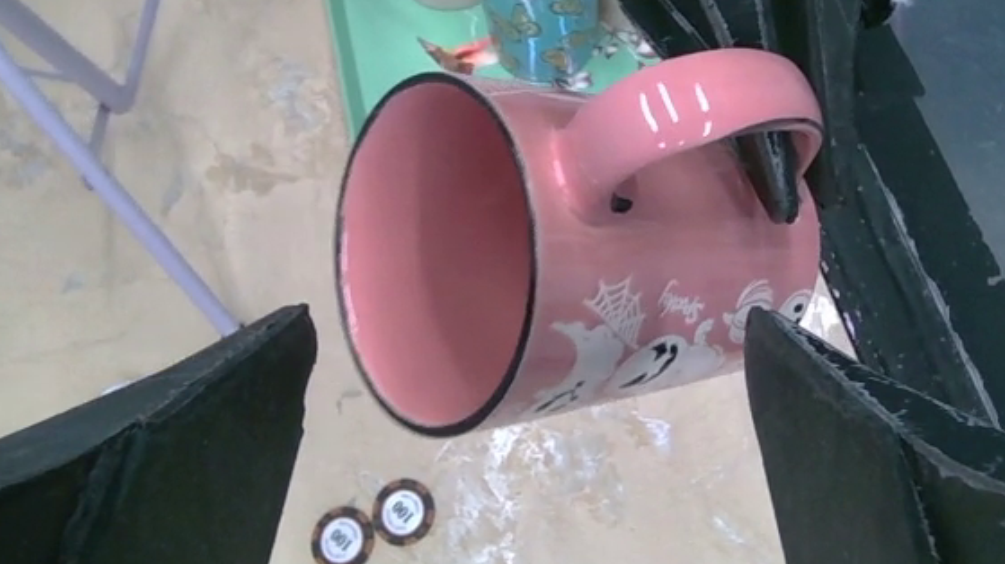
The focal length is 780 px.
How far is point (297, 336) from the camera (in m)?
0.137
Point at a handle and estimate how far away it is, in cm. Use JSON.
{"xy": [714, 96], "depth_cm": 14.3}
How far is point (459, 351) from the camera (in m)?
0.198
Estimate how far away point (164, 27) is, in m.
0.647
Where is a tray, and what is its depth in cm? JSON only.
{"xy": [382, 24], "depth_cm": 62.8}
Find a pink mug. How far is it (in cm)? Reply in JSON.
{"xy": [567, 254], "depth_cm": 15.3}
